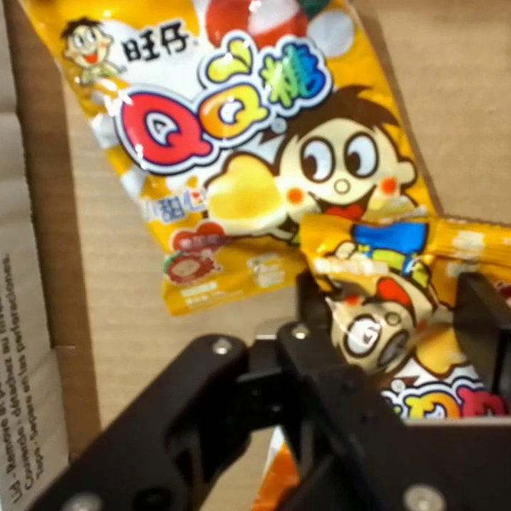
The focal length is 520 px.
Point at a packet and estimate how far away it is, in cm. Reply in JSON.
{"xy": [231, 89], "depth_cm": 13.6}
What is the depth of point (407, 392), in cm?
16.5
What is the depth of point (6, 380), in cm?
16.2
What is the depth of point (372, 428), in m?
0.09
